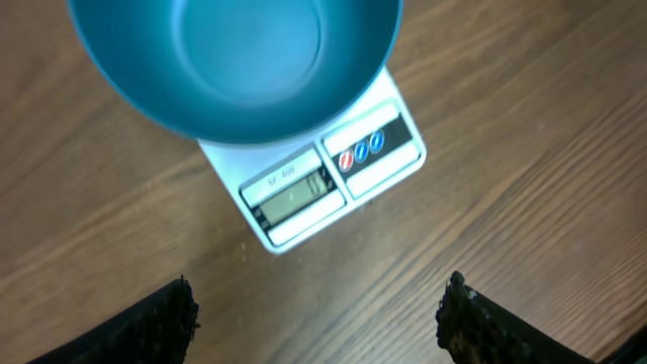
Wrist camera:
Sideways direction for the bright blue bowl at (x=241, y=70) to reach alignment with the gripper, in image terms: right.
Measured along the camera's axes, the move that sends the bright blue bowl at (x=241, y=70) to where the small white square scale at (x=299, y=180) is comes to 4 cm to the right, 8 cm down and 2 cm forward.
